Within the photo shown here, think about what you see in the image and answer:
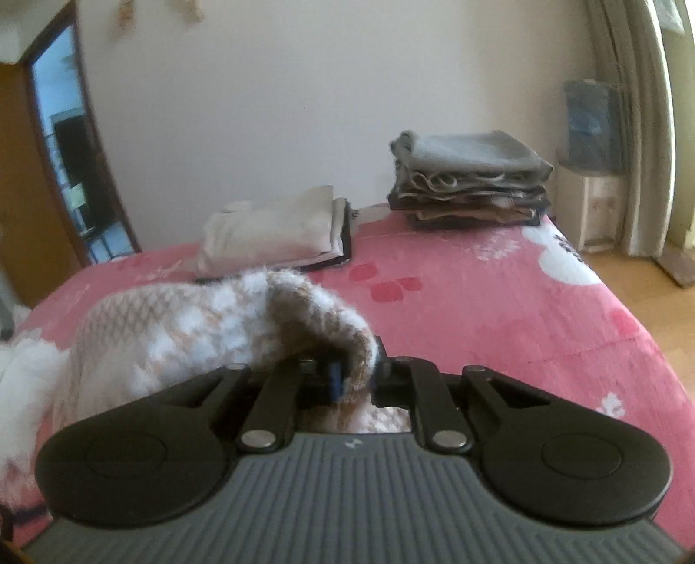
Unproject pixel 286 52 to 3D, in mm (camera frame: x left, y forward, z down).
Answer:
(297, 1150, -966)

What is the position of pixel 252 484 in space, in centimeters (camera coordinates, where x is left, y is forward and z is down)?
(1.7, 4.4, 3.5)

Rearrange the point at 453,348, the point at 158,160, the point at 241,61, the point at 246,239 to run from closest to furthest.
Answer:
the point at 453,348 < the point at 246,239 < the point at 241,61 < the point at 158,160

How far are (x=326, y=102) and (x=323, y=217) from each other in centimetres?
98.5

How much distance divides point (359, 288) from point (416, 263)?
0.291 feet

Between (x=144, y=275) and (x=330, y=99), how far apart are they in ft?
3.42

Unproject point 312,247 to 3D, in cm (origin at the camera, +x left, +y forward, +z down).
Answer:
(6.2, 47.1, -4.0)

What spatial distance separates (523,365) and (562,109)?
1.36 metres

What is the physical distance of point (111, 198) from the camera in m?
1.70

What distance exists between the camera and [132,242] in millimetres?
1831

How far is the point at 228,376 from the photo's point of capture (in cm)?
8.2

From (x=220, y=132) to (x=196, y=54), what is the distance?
449mm

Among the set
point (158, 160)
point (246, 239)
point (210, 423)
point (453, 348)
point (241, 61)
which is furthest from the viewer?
point (158, 160)

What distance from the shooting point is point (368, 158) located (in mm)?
1367

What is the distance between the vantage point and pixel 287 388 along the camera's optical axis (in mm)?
77

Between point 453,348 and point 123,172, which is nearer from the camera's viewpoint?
point 453,348

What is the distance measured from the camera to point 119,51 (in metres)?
1.15

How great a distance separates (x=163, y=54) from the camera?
1169 mm

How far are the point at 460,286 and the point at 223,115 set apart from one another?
1.44 metres

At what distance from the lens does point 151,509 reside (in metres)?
0.03

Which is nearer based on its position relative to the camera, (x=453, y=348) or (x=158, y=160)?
(x=453, y=348)

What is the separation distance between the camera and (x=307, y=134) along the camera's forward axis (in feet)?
4.40

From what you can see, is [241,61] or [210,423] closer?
[210,423]
